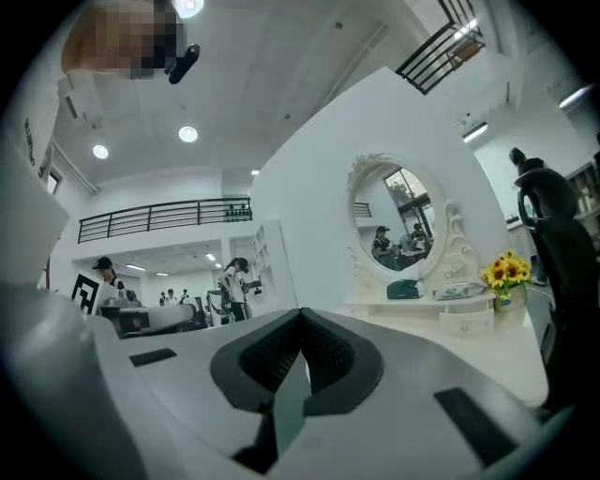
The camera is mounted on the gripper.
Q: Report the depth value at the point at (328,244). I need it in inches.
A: ~43.1 inches.
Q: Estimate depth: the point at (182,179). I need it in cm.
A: ~382.3 centimetres.
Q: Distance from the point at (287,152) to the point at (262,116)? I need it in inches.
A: ~133.7 inches.
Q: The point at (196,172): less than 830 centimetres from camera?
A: Yes.
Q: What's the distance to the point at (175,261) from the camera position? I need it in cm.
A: ~369.6 centimetres.
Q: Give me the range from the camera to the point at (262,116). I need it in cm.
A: ~344.2 centimetres.
